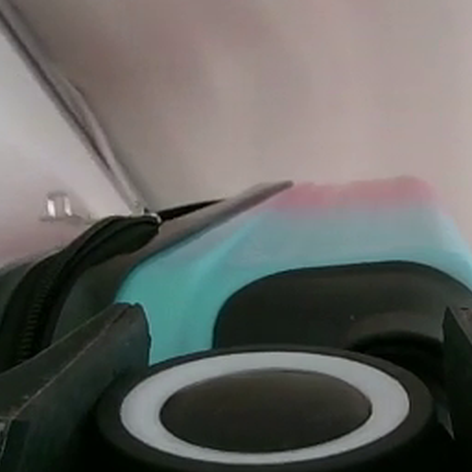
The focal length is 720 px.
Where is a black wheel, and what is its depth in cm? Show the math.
Position in the image: (281, 465)
Edge pixels: (115, 470), (450, 470)
Span in pixels = 450 - 115 = 335 px
Real span ≈ 5.2 cm
Distance from the camera = focal length · real span / span in pixels = 720 · 5.2 / 335 = 11.2 cm
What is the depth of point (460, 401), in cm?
13.0
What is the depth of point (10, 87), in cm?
41.9
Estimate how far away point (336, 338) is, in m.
0.188
